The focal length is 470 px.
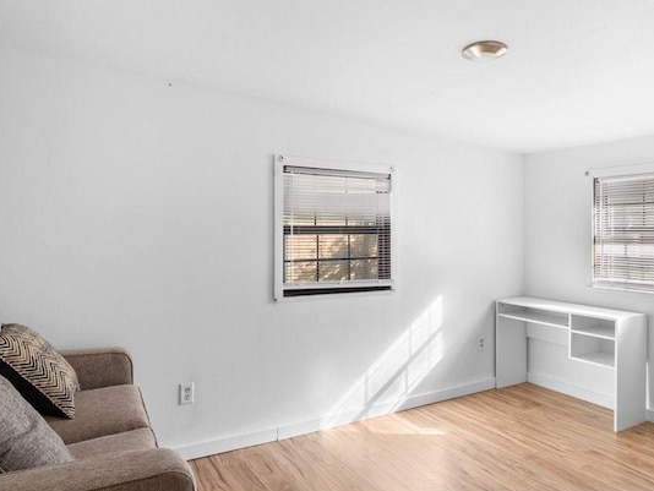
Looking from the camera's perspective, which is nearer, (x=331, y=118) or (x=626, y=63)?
(x=626, y=63)

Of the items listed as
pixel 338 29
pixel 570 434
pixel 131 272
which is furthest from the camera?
pixel 570 434

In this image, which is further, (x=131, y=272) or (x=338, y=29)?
(x=131, y=272)

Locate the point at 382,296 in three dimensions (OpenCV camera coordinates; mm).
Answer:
(425, 391, 3584)

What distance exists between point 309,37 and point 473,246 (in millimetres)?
2617

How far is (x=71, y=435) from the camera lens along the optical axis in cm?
185

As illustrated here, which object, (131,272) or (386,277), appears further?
(386,277)

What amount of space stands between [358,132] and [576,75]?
1.49 m

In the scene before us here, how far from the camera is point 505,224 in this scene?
4.33 m

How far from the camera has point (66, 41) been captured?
2.23 m

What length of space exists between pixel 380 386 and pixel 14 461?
2655 millimetres

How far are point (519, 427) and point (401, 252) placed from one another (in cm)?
151

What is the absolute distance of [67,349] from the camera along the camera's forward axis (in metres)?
2.50

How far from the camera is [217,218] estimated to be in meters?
2.90

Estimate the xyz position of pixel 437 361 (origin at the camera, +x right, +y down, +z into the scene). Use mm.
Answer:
(921, 966, 3902)

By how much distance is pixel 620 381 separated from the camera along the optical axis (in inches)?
129

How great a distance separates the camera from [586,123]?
3.25 meters

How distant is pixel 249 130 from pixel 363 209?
1016 millimetres

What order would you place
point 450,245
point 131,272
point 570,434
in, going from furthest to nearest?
point 450,245, point 570,434, point 131,272

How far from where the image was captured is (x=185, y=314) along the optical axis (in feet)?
9.23

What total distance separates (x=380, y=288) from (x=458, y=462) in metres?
1.29

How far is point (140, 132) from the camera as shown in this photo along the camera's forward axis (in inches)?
106

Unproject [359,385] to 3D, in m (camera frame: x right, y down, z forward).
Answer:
(0.24, 1.03, 3.47)
